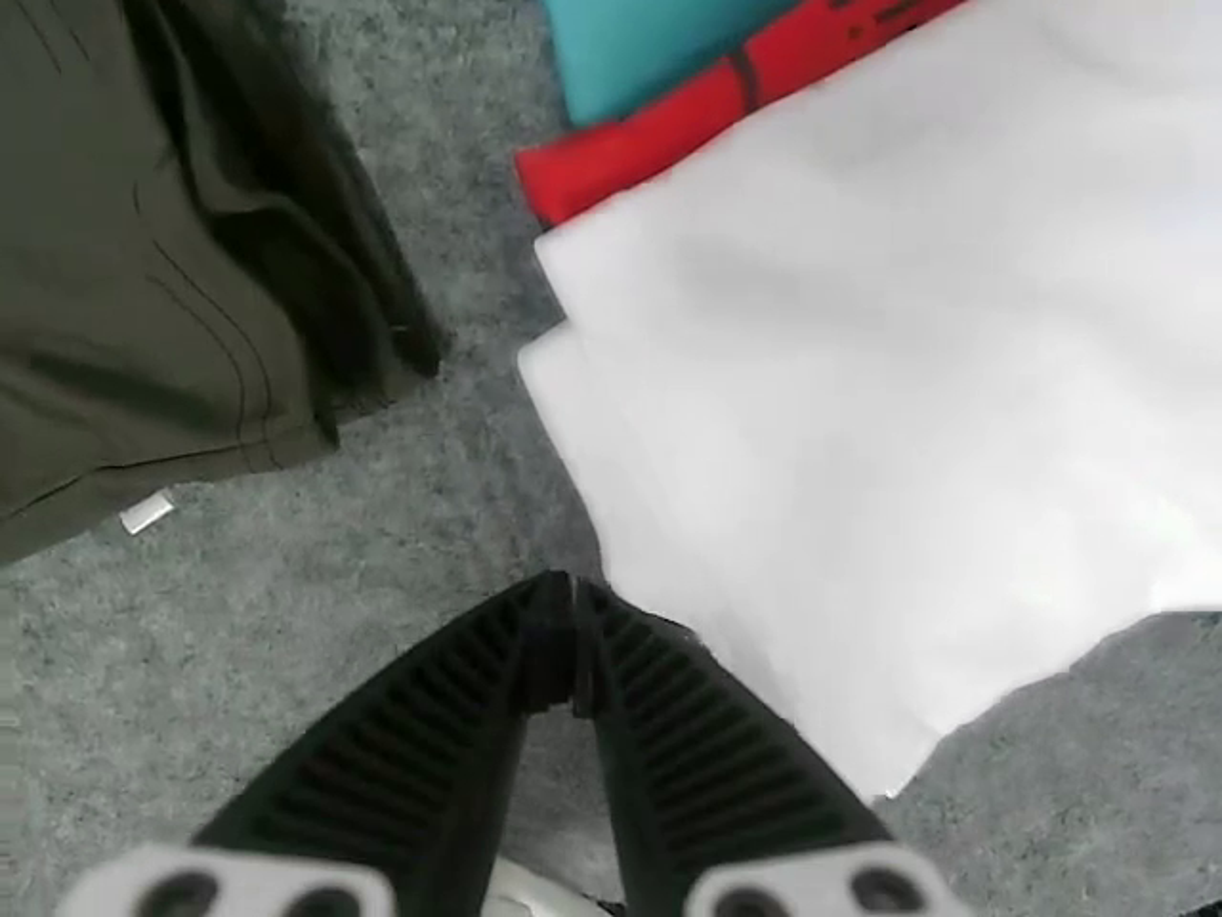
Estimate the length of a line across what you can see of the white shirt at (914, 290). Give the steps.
Actual span ≈ 12.8 cm
Edge pixels: (800, 92), (1110, 632)
Apparent span = √((1110 − 800)² + (632 − 92)²) = 623 px
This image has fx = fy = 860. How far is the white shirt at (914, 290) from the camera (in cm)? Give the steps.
Distance from the camera = focal length × actual span / apparent span = 860 × 12.8 / 623 = 17.7 cm
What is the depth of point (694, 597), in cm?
17.8
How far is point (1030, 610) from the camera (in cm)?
17.6
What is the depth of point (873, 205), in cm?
15.6
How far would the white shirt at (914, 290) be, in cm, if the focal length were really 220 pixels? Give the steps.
Distance from the camera = focal length × actual span / apparent span = 220 × 12.8 / 623 = 4.5 cm
